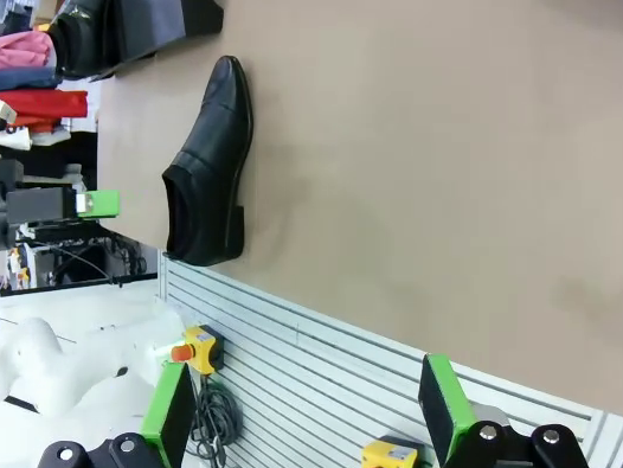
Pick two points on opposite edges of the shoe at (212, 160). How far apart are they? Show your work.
Real span ≈ 8.6 cm
Opposite edges: (175, 158), (244, 163)
Span in the image = √((244 − 175)² + (163 − 158)²) = 69 px
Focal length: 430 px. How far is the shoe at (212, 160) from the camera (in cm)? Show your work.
Distance = focal length × real span ÷ span in the image = 430 × 8.6 ÷ 69 = 53.6 cm
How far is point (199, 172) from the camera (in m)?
0.496
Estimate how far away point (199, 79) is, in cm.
61.6
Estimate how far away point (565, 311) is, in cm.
28.9
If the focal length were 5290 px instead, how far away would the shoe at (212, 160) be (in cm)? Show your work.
Distance = focal length × real span ÷ span in the image = 5290 × 8.6 ÷ 69 = 659.3 cm
